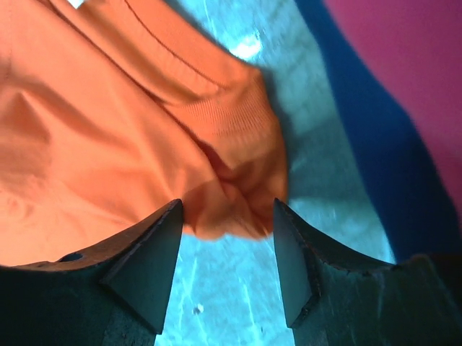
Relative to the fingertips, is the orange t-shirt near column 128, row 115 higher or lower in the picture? The orange t-shirt near column 128, row 115 is higher in the picture.
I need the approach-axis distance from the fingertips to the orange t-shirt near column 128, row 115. Estimated 0.048 m.
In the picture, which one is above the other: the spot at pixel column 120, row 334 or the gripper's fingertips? In the picture, the gripper's fingertips are above the spot at pixel column 120, row 334.
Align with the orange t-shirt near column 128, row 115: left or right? Left.
